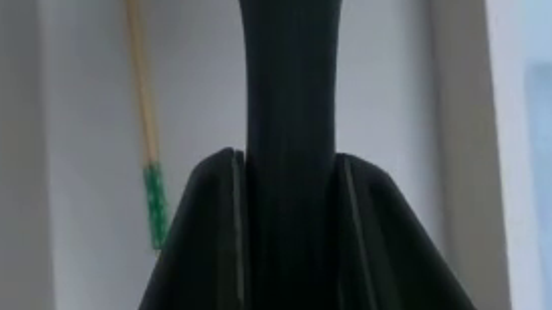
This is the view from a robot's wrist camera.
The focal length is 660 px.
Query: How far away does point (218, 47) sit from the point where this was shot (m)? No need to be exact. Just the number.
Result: 0.54
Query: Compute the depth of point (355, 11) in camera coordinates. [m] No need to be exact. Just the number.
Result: 0.53
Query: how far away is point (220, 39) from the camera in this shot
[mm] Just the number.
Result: 537
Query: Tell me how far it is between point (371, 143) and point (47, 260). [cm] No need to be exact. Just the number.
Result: 27
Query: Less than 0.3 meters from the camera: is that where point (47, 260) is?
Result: no
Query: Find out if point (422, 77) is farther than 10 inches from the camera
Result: yes
